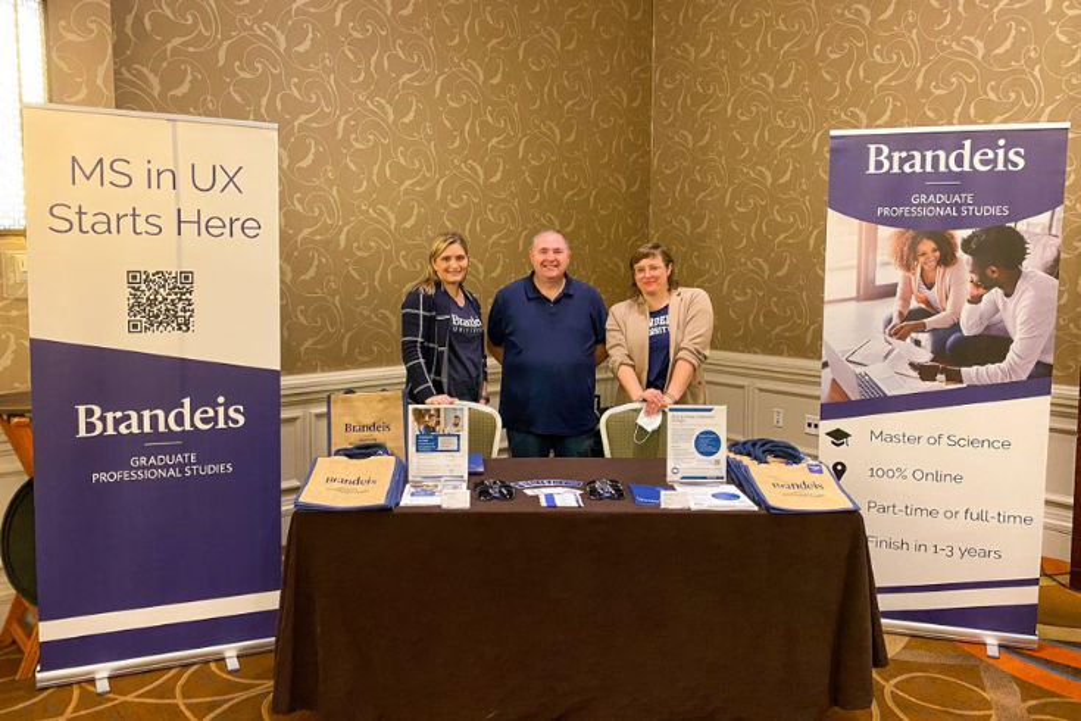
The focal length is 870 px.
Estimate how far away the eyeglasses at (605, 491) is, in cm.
252.3
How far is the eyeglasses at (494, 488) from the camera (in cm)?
249.0
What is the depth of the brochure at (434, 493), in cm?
250.0
